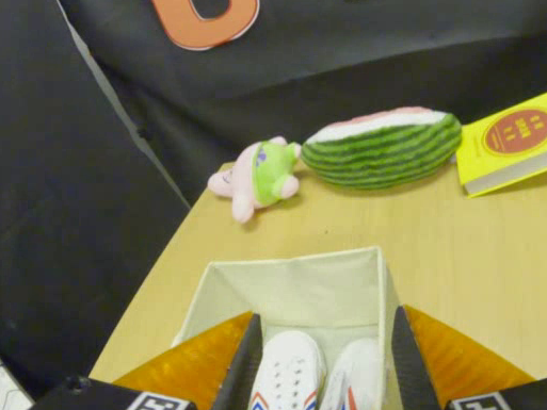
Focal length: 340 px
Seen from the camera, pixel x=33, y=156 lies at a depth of seventy-four centimetres.
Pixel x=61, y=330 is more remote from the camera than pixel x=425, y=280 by thirty-eight centimetres.
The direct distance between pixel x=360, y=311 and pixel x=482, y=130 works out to forty-five centimetres.
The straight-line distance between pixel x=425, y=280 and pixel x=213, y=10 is seventy-seven centimetres.
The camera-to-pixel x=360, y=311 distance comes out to thirty-five centimetres.
